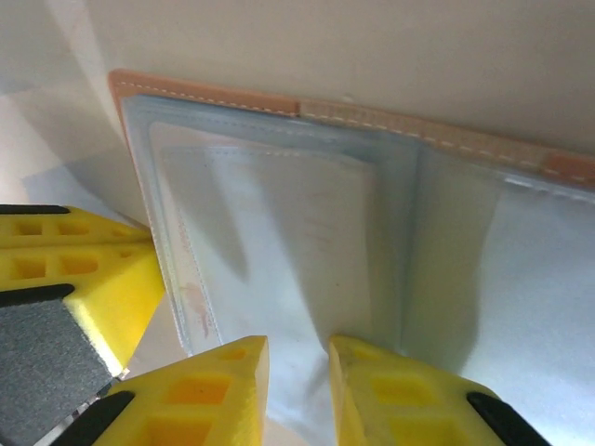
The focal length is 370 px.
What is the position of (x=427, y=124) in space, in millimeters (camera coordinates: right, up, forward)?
(22, 17, 61)

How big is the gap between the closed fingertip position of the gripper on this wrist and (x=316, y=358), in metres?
0.004

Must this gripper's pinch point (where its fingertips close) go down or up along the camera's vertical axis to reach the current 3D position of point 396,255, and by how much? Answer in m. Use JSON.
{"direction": "up", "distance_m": 0.027}

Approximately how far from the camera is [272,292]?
0.092 metres

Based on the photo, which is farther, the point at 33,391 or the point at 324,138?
the point at 33,391

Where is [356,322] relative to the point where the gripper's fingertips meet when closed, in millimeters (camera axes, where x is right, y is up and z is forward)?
(12, 11, -12)

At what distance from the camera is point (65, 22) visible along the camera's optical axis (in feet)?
0.350

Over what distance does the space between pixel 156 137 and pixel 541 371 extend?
99 millimetres

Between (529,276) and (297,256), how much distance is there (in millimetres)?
44

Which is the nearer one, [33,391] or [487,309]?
[487,309]

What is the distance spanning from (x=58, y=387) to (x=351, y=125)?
107 mm

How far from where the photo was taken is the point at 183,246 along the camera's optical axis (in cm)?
10.6

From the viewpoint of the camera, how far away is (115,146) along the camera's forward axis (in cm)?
12.1

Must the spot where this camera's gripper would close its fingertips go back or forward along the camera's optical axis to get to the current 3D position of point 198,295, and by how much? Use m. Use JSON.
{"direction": "forward", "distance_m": 0.020}

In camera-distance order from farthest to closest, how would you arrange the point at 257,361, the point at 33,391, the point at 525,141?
the point at 33,391 > the point at 257,361 > the point at 525,141

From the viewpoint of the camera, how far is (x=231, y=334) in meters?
0.113

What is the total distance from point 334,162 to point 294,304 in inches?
1.54

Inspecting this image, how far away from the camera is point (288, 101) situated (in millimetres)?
74

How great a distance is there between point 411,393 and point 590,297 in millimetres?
35

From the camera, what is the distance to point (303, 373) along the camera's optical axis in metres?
0.100

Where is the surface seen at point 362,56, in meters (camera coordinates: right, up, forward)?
(0.011, 0.029, 0.063)

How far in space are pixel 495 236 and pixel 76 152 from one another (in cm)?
14.4

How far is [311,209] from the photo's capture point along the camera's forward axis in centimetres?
7.4

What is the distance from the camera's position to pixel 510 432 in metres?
0.053

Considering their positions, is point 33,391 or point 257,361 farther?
point 33,391

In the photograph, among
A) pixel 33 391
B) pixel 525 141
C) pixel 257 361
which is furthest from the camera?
pixel 33 391

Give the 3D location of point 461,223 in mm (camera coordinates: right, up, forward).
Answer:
(29, 0, 63)
